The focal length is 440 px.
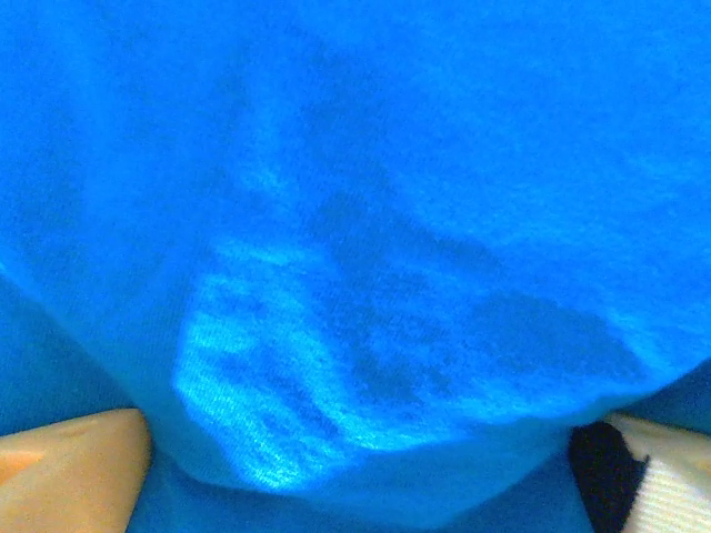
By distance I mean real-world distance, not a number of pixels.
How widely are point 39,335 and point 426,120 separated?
0.082 meters

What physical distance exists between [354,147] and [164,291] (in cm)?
4.3

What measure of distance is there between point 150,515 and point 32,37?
0.092m

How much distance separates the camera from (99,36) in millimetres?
73

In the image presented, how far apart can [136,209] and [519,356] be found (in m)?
0.074

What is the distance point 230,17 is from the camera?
72mm

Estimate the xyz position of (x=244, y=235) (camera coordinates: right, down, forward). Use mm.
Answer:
(-19, -6, 78)

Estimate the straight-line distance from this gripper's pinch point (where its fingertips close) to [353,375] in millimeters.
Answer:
20

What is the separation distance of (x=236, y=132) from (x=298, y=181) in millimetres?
13

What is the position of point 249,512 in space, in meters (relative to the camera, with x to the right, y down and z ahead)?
(-0.020, 0.049, 0.087)

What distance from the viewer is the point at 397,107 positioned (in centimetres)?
7.3

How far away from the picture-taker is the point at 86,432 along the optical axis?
78mm

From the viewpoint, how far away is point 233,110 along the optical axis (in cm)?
7.5

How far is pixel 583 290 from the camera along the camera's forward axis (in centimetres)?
7.6

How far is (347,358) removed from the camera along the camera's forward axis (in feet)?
0.263

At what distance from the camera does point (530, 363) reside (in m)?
0.078

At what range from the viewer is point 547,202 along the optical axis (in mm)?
75

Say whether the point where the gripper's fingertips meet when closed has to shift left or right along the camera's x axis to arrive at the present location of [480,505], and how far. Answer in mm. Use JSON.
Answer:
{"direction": "right", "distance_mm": 25}

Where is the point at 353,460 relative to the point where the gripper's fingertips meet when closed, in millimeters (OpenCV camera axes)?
(-1, 0, -15)

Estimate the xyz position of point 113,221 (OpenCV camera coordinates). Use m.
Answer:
(-0.043, -0.008, 0.079)

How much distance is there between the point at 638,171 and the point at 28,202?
0.348ft
